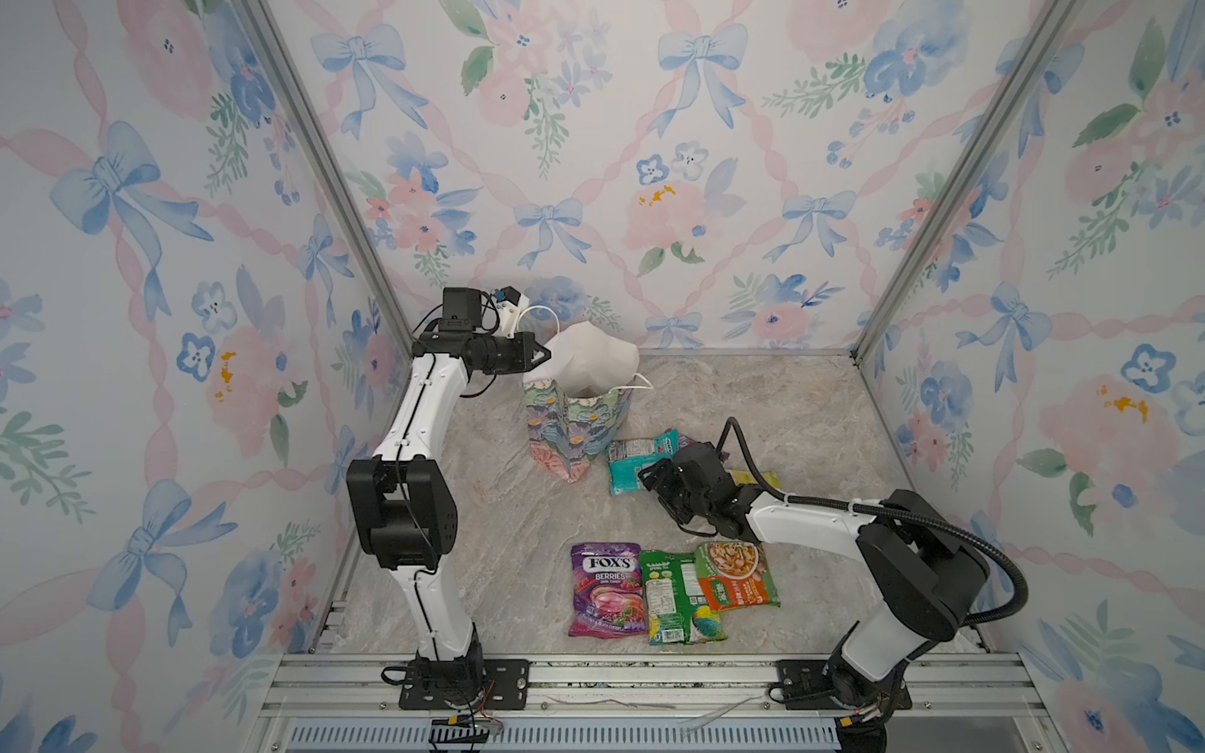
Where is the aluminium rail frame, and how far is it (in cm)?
(574, 705), 74.1 cm
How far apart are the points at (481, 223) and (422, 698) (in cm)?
88.9
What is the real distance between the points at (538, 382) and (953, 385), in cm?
82.4
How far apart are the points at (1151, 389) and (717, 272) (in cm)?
72.0
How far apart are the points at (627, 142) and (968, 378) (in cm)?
79.2
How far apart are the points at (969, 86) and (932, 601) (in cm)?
86.1
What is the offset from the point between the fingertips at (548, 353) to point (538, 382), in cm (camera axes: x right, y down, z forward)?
-1.0, 5.7, -6.1
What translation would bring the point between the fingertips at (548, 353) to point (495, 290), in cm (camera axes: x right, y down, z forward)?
-7.9, -9.7, -9.1
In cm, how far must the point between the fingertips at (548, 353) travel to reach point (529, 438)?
18.6
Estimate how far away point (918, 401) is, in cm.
104.6
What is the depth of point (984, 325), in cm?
85.1
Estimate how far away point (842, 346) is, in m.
1.26
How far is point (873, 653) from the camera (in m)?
0.60
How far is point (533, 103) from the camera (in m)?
0.83
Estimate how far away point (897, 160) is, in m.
0.89
